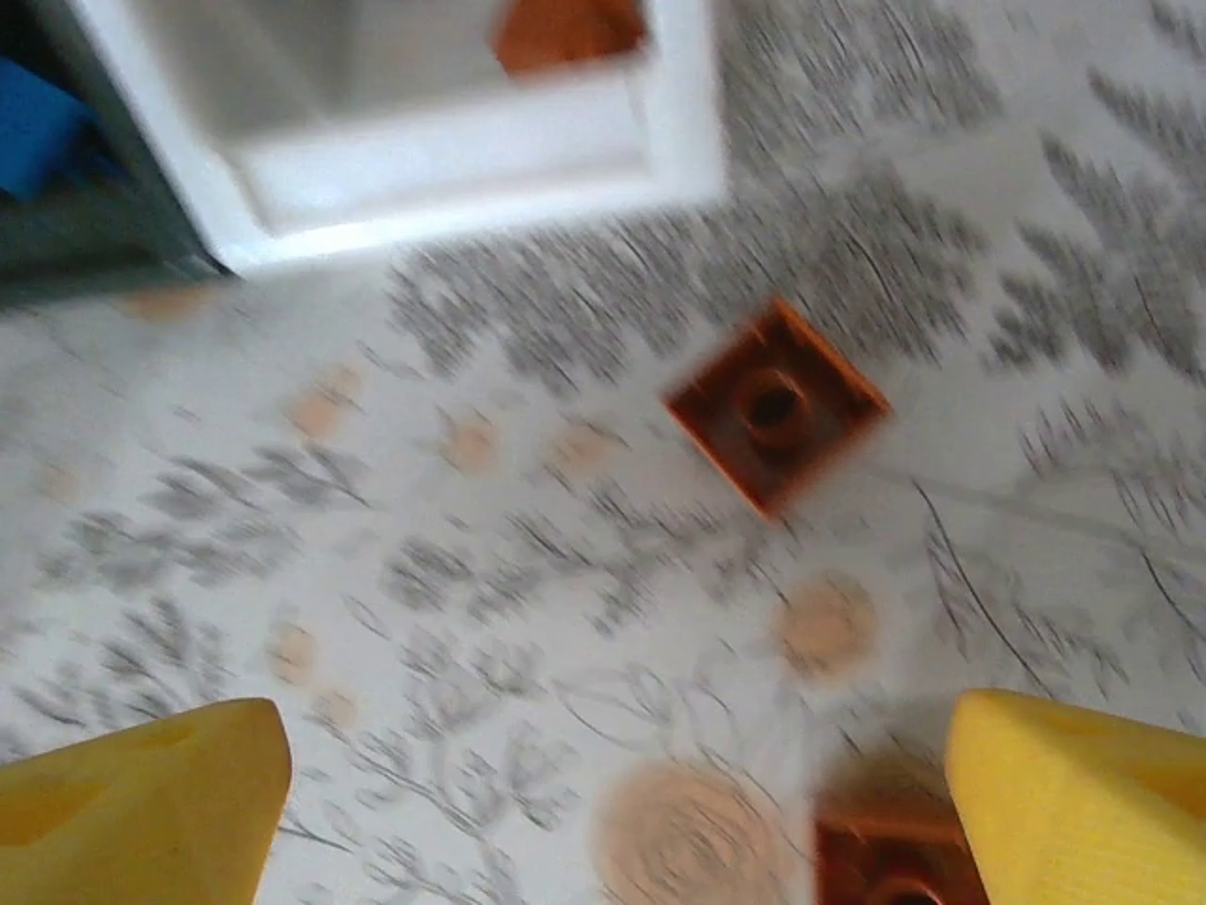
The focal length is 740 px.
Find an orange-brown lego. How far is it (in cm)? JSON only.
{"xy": [781, 406], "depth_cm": 14.3}
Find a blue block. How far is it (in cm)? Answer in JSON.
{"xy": [44, 117], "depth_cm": 19.7}
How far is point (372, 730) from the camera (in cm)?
17.4
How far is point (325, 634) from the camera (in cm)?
18.3
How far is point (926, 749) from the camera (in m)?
0.143
